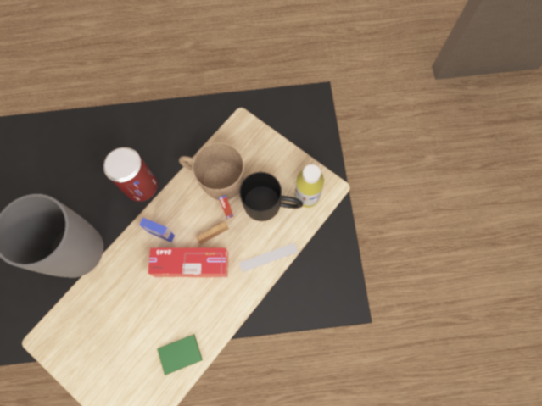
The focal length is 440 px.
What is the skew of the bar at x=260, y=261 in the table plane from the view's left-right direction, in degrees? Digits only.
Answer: 20
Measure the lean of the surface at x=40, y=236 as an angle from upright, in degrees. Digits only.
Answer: 4
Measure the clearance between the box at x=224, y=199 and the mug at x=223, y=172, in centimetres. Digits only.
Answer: 0.7
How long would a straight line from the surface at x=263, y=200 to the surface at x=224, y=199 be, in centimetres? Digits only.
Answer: 9.9
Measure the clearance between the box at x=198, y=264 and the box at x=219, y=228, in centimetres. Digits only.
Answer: 1.6
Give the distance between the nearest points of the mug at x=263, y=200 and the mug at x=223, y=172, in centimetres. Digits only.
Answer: 0.5
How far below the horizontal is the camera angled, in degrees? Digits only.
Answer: 72
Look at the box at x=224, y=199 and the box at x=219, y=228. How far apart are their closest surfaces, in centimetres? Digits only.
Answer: 1.1
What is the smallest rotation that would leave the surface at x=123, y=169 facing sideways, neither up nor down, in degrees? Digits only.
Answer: 90
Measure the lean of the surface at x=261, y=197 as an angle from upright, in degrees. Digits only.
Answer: 90
